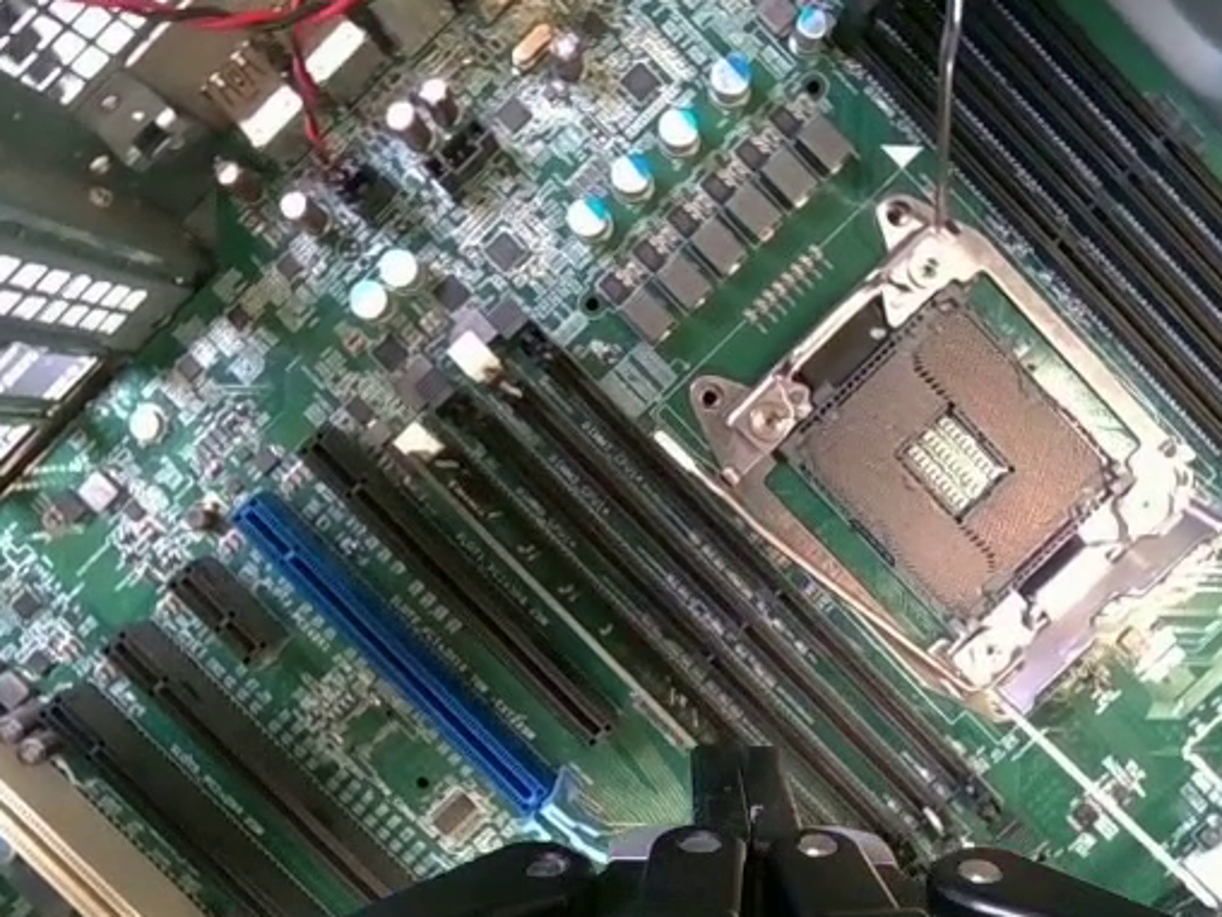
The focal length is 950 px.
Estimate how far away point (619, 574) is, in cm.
20.6
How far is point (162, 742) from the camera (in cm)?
21.3
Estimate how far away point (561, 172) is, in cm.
20.4
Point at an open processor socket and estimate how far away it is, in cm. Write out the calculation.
Pixel: (944, 460)
Edges: (819, 325), (1098, 620)
Size in the image = √((1098 − 819)² + (620 − 325)²) = 406 px
Physical size ≈ 8.5 cm
Distance from the camera = focal length × physical size ÷ size in the image = 950 × 8.5 ÷ 406 = 19.9 cm
